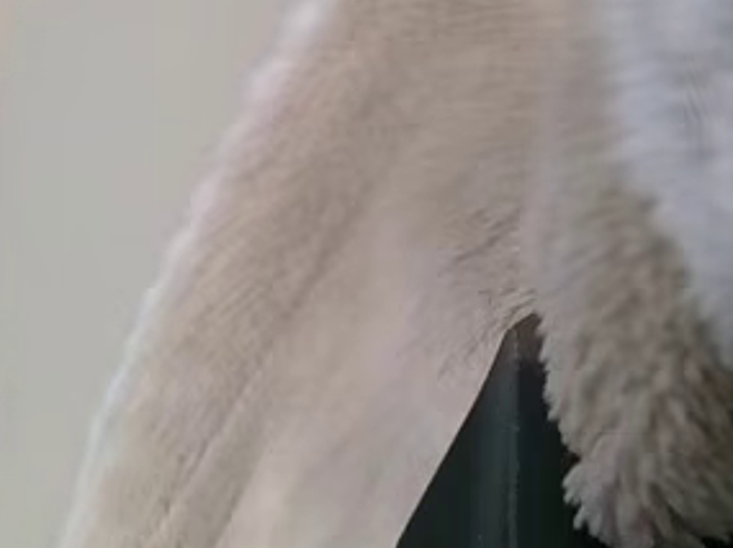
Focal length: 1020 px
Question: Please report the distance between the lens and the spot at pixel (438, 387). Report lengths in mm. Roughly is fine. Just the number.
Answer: 112

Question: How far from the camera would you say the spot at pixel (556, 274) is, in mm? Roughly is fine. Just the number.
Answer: 64

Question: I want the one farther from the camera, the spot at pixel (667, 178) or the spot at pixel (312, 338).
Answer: spot at pixel (312, 338)

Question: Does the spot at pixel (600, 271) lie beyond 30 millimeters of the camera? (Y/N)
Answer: Y

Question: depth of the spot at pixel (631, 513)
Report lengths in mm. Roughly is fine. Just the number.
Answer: 61

